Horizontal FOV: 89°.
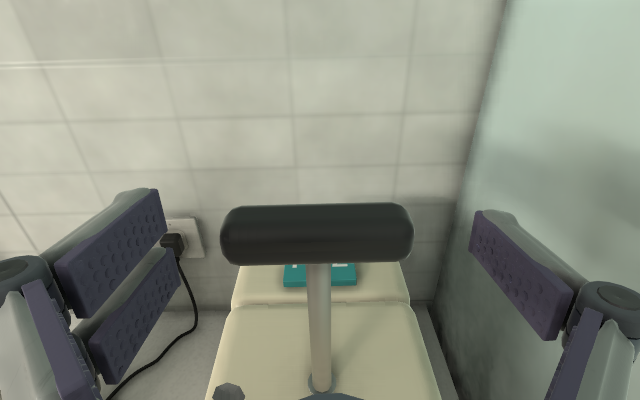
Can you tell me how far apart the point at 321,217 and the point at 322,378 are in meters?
0.113

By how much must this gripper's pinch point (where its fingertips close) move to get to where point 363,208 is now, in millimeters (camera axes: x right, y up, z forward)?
(17, 10, 3)

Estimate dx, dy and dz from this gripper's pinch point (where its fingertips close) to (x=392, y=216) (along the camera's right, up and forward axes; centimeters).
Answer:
(2.8, 0.7, -0.2)

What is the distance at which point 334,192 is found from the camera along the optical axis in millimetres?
508

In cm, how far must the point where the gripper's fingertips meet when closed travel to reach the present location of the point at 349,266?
15.2

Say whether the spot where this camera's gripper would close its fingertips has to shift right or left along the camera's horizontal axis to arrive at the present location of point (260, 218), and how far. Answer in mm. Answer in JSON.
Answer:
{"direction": "left", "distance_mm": 24}

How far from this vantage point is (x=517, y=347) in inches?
14.52

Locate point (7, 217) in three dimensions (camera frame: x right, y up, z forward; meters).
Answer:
(-0.501, -0.028, 0.525)

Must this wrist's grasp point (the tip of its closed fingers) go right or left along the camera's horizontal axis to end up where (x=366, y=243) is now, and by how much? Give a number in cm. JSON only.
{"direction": "right", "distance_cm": 1.8}

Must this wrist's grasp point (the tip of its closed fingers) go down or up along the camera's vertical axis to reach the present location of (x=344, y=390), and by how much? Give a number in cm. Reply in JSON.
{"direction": "down", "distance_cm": 10.2}

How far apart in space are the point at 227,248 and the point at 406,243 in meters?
0.070

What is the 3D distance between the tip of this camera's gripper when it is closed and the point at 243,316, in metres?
0.147

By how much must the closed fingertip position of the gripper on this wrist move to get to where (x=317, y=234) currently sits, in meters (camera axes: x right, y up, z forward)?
(-0.001, 0.000, -0.006)

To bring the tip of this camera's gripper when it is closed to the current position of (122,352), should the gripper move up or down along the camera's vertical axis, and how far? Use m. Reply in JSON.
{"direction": "down", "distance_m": 0.033}

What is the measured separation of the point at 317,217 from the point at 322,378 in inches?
4.45

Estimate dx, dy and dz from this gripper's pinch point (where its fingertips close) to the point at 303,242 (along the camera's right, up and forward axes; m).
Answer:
(-0.007, -0.003, -0.005)

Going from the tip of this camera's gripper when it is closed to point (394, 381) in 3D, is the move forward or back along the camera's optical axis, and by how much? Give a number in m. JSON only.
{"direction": "forward", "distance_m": 0.071}

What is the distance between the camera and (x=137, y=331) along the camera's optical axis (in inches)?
4.25

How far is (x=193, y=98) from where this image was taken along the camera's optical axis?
0.427 meters

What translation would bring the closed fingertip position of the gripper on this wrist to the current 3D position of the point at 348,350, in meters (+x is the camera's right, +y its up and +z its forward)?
(0.019, -0.088, 0.089)
